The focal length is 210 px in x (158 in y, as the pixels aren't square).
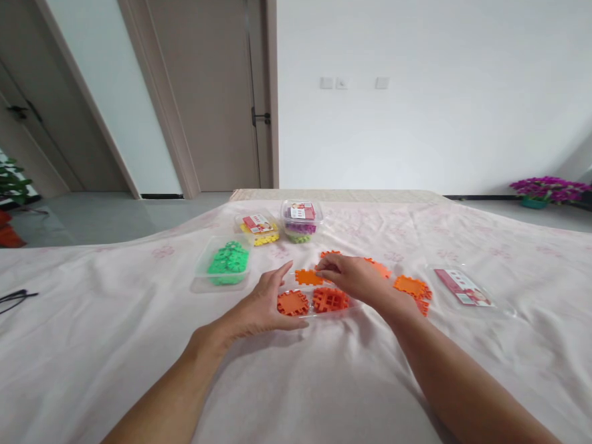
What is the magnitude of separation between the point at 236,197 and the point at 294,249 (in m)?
0.497

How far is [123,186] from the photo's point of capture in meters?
2.104

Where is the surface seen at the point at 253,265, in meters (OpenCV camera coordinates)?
(-0.100, 0.136, 0.503)

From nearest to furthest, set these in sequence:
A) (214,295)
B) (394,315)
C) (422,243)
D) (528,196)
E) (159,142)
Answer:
1. (394,315)
2. (214,295)
3. (422,243)
4. (159,142)
5. (528,196)

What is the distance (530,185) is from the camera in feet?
6.598

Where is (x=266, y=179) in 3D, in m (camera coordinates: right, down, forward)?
(-0.308, -0.598, 2.152)

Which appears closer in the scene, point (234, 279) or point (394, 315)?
point (394, 315)

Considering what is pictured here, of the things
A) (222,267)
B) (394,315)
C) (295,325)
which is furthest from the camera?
(222,267)

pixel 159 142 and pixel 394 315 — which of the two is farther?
pixel 159 142

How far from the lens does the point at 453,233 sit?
0.671 metres

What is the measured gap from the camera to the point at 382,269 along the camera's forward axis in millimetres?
490

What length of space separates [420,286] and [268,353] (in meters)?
0.330

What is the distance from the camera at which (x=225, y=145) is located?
6.059 feet

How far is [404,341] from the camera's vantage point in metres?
0.274

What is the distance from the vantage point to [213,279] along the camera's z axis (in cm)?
45.0

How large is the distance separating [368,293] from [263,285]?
16.5 cm

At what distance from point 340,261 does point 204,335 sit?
0.225m

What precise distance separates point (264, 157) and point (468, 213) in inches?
67.60

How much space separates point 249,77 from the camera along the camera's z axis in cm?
150.6

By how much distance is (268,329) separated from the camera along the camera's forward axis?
30.5 cm

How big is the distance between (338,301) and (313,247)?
213mm

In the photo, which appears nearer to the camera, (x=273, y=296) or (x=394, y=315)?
(x=394, y=315)

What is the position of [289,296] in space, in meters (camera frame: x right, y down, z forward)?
(-0.012, 0.185, 0.402)
